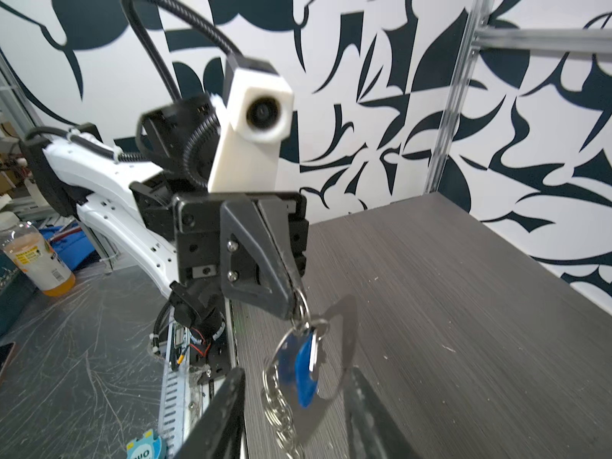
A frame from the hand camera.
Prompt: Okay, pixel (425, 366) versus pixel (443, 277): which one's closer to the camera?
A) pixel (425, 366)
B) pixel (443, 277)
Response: A

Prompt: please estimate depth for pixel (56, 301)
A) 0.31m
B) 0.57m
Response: B

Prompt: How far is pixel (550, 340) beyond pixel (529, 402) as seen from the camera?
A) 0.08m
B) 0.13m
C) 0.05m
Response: A

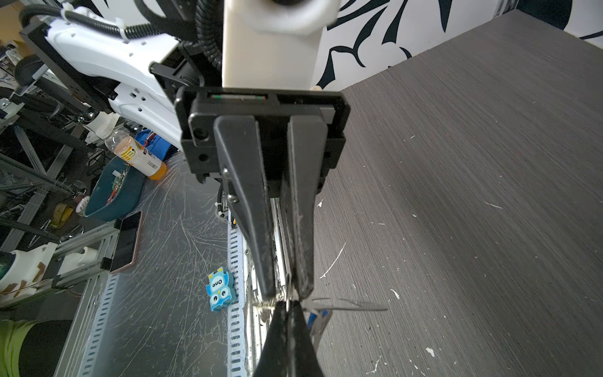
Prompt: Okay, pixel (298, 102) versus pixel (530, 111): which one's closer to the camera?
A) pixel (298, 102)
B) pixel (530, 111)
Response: A

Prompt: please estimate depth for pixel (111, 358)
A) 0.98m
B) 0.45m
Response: B

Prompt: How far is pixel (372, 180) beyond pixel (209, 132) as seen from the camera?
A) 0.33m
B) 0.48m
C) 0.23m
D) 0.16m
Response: A

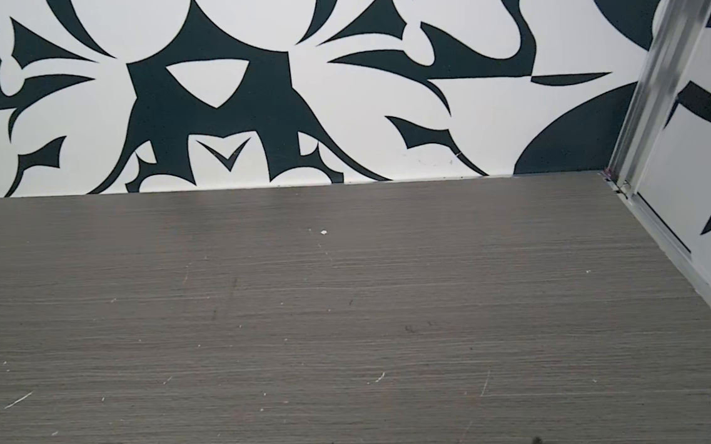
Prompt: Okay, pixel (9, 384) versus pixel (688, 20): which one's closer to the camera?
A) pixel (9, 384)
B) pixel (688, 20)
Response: A

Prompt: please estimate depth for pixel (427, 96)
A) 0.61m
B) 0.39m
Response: A

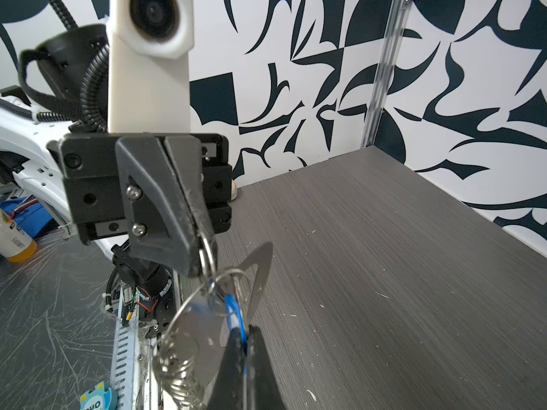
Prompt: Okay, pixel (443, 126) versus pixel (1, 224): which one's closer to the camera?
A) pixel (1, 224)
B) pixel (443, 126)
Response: A

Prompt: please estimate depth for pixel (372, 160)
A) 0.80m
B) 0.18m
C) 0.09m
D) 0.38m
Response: A

